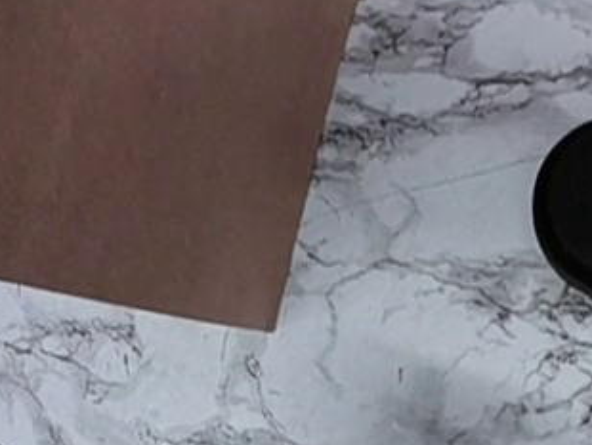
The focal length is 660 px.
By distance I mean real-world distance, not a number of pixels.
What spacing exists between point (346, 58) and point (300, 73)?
46 millimetres

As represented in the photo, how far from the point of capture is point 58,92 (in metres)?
0.20

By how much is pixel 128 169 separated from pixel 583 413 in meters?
0.23

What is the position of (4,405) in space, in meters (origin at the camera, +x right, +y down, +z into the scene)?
(-0.212, 0.129, 0.432)

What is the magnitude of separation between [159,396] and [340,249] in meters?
0.14

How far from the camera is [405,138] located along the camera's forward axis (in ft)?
1.14

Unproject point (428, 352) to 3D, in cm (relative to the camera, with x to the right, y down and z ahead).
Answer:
(6.5, 6.4, 31.5)

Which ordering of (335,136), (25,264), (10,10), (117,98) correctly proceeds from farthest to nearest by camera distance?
1. (335,136)
2. (117,98)
3. (25,264)
4. (10,10)

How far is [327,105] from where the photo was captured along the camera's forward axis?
37.0 centimetres

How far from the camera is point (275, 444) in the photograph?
1.109 ft

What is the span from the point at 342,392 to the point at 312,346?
0.03 metres

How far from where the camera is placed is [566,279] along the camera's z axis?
0.940 ft

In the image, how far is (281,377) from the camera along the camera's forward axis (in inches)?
13.59

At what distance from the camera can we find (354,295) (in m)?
0.34

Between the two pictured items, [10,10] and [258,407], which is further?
[258,407]

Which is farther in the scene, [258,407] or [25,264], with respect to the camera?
[258,407]

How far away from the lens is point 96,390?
0.40 meters

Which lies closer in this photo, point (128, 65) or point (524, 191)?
point (128, 65)

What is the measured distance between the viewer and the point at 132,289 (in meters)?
0.25

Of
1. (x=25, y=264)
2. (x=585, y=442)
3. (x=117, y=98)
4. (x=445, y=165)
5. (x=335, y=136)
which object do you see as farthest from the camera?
(x=335, y=136)

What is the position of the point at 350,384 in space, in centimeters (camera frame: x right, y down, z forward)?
(2.7, 8.3, 32.8)

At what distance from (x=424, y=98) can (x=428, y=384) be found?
0.495ft

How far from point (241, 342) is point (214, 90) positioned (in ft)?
0.48
